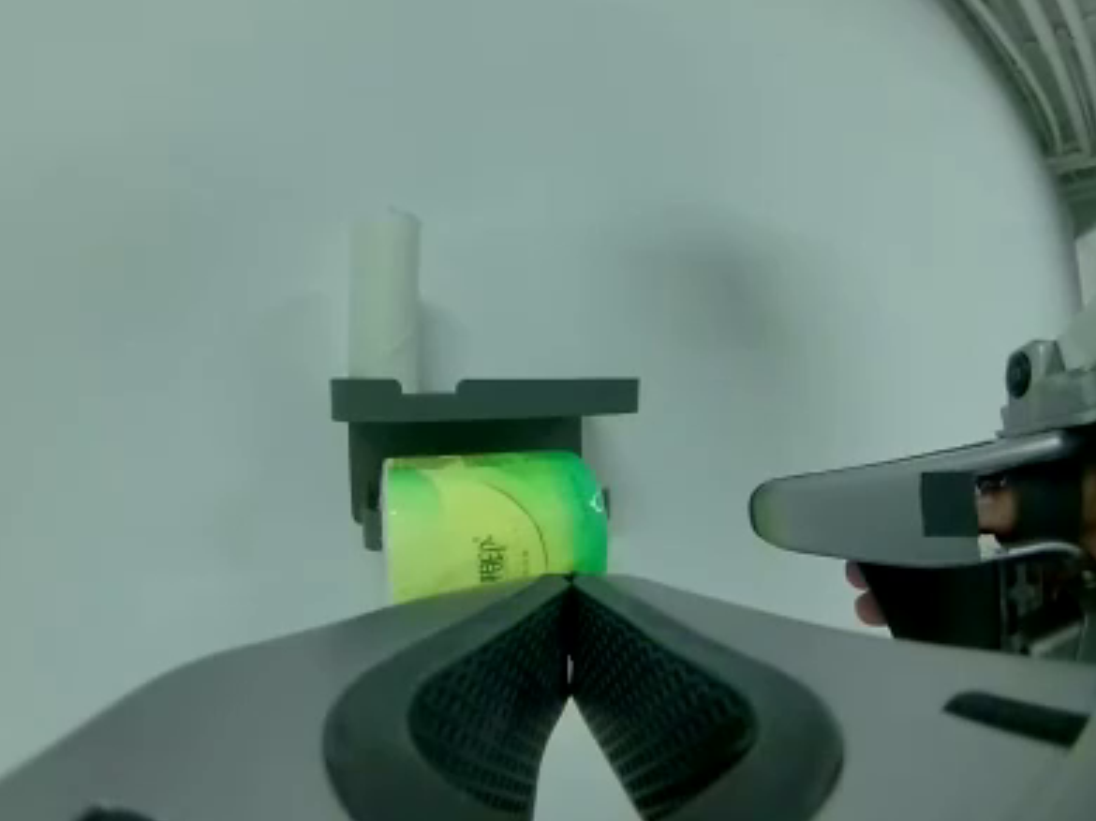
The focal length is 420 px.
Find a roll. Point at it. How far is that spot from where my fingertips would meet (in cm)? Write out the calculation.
Where the fingertips would meet: pixel (604, 550), depth ≈ 11.0 cm
Roll: pixel (493, 524), depth ≈ 18.9 cm
Forward = object depth - fingertip depth = 18.9 - 11.0 = 7.9 cm
Right of the fingertips ≈ -4.6 cm
Down from the fingertips ≈ 2.6 cm
Total distance = √(forward² + right² + down²) = √(7.9² + (-4.6)² + 2.6²) = 9.5 cm
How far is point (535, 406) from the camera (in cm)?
22.0
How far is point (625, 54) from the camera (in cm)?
37.0
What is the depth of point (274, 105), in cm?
24.8
